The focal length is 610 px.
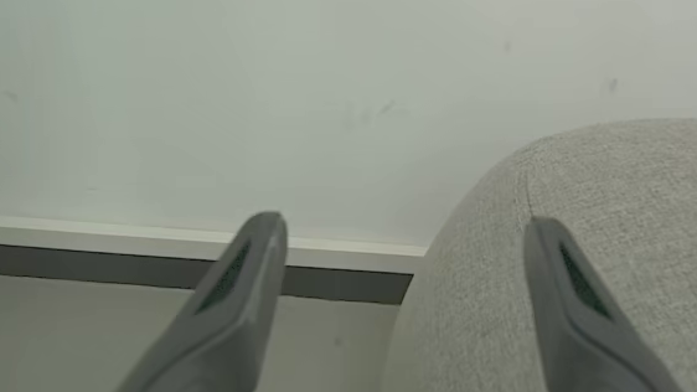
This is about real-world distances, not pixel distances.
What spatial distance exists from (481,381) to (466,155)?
0.352m

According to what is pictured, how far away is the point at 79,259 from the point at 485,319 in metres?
0.508

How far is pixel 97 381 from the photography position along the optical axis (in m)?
0.518

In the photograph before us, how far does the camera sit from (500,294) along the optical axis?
196 mm

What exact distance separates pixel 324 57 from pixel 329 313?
0.830 feet

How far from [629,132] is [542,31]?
23.1 centimetres

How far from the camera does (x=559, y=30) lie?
44.6 centimetres

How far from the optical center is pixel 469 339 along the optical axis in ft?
0.648

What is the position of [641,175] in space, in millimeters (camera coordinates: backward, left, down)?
(-205, -104, -7)

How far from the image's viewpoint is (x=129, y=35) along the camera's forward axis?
1.575ft

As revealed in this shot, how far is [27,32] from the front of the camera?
486mm

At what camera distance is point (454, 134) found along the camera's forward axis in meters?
0.504

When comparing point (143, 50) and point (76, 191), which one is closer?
point (143, 50)

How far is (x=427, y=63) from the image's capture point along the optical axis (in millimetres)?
472

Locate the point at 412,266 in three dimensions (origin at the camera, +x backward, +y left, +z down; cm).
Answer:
(-57.1, -6.0, 6.6)

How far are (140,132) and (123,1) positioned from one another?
110mm

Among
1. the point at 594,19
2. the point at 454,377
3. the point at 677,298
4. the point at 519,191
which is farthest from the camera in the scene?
the point at 594,19

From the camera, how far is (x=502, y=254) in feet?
0.684

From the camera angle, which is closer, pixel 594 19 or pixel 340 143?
pixel 594 19

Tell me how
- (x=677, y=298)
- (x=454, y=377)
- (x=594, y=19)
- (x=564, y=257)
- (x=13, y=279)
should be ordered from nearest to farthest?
(x=564, y=257) → (x=677, y=298) → (x=454, y=377) → (x=594, y=19) → (x=13, y=279)

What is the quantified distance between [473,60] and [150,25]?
0.247m

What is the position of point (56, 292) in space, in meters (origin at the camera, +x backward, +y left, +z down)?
(-0.595, 0.272, 0.090)

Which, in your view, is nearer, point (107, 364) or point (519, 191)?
point (519, 191)
